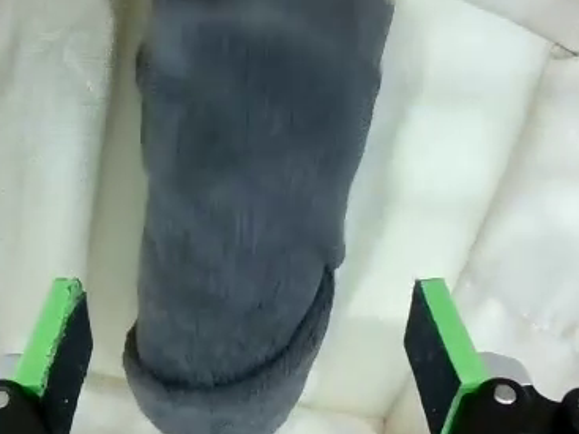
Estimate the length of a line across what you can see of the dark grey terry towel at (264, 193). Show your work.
Real size: about 6.4 cm
Opposite edges: (147, 169), (344, 210)
Size in pixels = sqrt((344 - 147)^2 + (210 - 169)^2) = 201 px
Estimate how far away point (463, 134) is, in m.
0.241
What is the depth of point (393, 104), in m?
0.236
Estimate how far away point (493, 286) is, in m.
0.250
